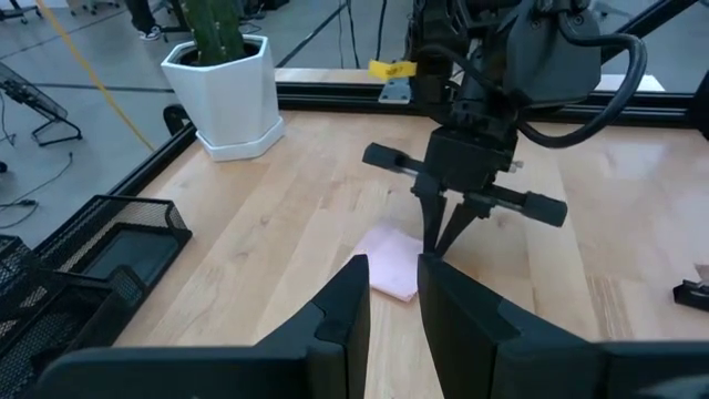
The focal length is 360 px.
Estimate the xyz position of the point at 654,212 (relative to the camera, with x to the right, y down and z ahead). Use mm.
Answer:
(315, 10, 376)

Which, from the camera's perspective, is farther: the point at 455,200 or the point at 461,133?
the point at 455,200

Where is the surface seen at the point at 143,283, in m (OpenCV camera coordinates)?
(-0.209, 0.078, 0.348)

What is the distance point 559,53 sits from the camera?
233 mm

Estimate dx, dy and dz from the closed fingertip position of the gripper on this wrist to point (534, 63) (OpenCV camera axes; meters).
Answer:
(0.107, -0.111, 0.125)

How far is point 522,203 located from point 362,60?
2944 millimetres

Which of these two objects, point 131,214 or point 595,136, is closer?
point 131,214

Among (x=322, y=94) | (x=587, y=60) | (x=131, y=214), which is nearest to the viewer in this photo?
(x=587, y=60)

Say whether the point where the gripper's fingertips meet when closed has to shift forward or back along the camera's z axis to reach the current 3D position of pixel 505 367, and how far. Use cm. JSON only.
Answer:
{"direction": "back", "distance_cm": 5.5}

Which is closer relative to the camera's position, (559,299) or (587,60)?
(587,60)

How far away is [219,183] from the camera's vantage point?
48.4 centimetres

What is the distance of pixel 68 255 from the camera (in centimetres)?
39.2

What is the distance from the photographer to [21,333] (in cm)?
30.1

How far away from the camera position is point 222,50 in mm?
450

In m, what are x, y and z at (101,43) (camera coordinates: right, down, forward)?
(-2.927, -1.822, 4.055)

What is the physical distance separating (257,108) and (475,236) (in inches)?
12.90

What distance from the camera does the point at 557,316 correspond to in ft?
0.986

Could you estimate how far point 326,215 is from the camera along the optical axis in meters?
0.419

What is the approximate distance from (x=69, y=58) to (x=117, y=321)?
15.447 feet

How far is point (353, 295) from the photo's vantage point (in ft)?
0.253

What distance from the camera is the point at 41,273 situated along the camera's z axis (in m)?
0.313

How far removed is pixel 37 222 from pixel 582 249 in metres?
2.361

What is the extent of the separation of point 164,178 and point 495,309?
529 millimetres

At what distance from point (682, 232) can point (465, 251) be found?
0.217 meters

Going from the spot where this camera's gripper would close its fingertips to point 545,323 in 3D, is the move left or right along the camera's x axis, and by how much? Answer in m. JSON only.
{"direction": "right", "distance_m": 0.024}

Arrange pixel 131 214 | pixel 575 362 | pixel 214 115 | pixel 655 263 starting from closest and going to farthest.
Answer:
pixel 575 362
pixel 655 263
pixel 131 214
pixel 214 115

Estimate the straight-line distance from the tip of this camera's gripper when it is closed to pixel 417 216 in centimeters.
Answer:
30.0
